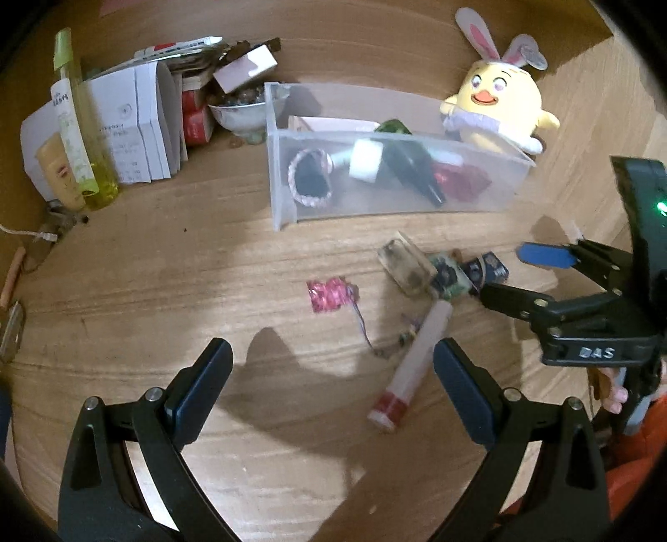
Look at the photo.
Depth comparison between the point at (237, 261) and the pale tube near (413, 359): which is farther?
the point at (237, 261)
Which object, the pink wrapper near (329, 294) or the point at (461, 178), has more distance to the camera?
the point at (461, 178)
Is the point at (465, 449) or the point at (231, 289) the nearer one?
the point at (465, 449)
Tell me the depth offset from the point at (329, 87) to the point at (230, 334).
-9.9 centimetres
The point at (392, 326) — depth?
14.9 centimetres
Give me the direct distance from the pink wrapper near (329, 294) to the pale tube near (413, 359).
6.2 centimetres
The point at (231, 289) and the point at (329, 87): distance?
23.9 centimetres
